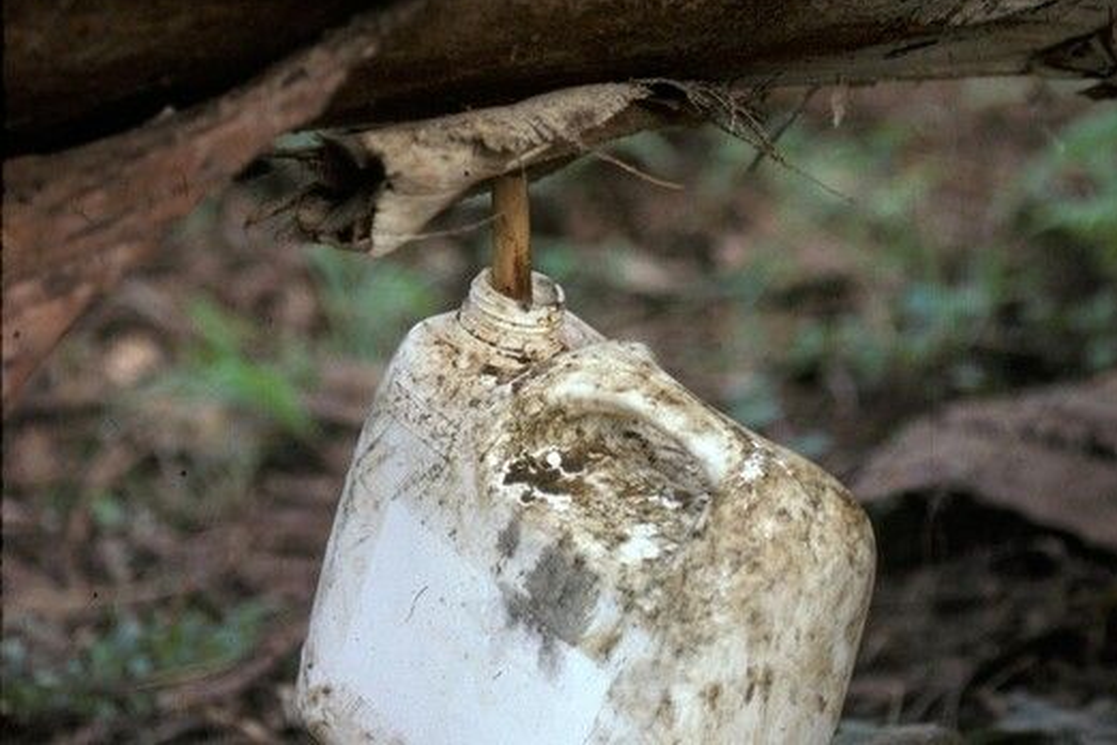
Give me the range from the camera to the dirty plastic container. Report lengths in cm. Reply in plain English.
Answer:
Relative to the camera, the dirty plastic container sits at a depth of 111.9cm.
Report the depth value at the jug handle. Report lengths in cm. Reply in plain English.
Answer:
Seen from the camera, the jug handle lies at a depth of 115.6cm.
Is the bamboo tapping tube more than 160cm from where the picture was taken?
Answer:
No.
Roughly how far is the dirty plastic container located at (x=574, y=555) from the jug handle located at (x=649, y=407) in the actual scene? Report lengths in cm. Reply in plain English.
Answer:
The segment joining the dirty plastic container located at (x=574, y=555) and the jug handle located at (x=649, y=407) has a length of 6.6cm.
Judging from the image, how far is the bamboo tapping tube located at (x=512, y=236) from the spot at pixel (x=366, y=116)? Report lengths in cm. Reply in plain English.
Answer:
distance from the bamboo tapping tube located at (x=512, y=236) to the spot at pixel (x=366, y=116) is roughly 11.0cm
